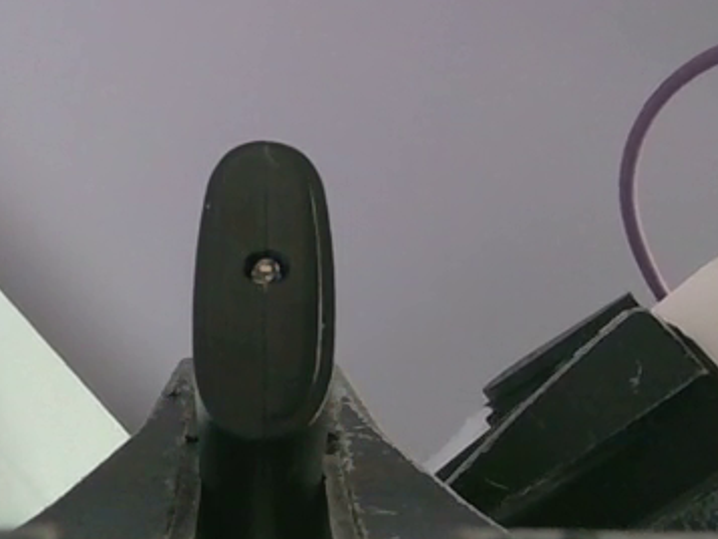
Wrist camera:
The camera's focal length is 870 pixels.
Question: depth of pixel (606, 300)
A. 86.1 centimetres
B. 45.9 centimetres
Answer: A.

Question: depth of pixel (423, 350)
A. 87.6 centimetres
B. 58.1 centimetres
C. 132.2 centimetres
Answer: A.

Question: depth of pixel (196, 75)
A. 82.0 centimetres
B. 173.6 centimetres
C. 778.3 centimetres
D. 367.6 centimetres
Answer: A.

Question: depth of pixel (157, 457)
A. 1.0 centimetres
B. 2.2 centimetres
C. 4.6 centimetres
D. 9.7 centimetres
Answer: D.

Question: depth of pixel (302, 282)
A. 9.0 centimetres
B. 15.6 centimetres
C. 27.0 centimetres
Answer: A.

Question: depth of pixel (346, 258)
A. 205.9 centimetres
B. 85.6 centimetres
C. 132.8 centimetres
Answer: B.

